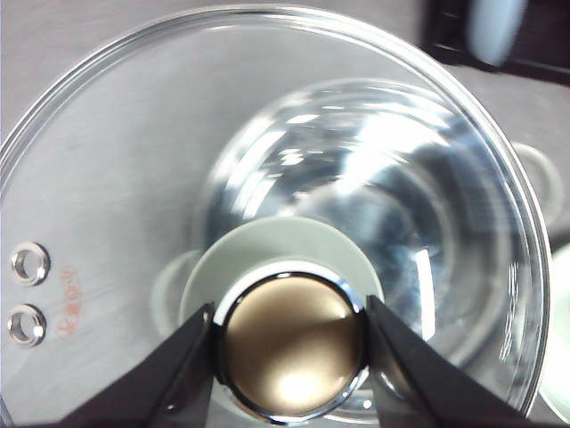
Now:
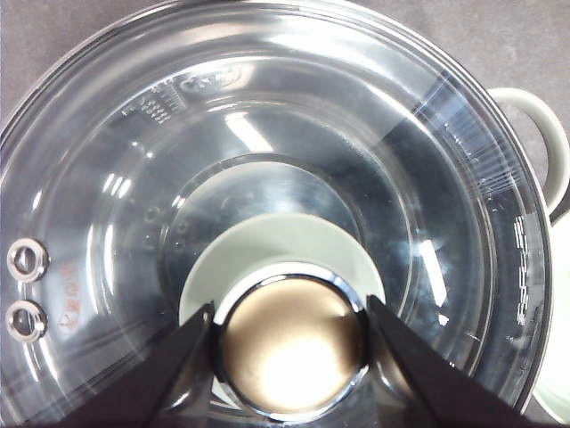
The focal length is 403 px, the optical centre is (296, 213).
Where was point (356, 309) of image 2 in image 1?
moved
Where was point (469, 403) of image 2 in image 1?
on the gripper
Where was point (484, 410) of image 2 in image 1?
on the gripper
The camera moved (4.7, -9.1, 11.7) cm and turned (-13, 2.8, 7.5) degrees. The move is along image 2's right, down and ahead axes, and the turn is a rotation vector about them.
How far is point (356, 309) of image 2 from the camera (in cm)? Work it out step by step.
Match in image 1: it moved, so can't triangulate
Depth ≈ 11.6 cm
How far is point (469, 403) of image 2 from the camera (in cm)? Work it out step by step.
Match in image 1: it moves with the camera, so can't triangulate
Depth ≈ 7.5 cm
